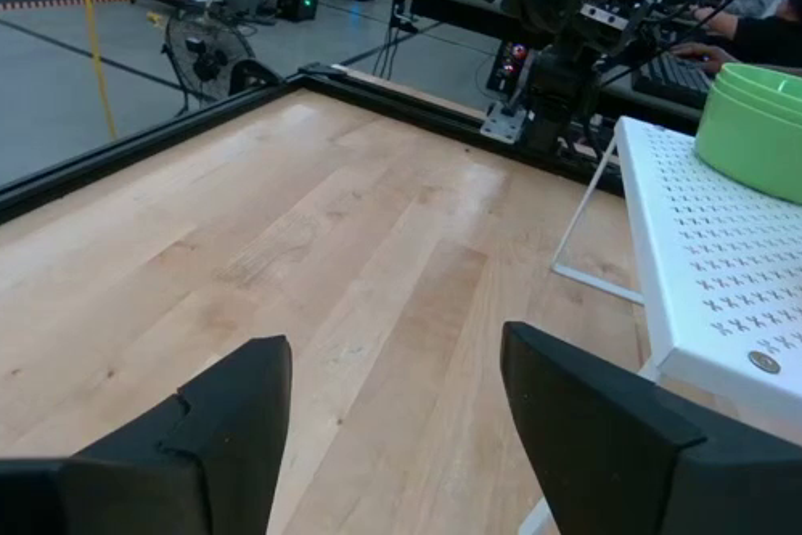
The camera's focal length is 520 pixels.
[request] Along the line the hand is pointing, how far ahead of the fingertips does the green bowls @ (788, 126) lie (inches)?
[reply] ~9.4 inches.
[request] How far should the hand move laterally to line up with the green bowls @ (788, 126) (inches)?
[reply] 10.7 inches to the right.
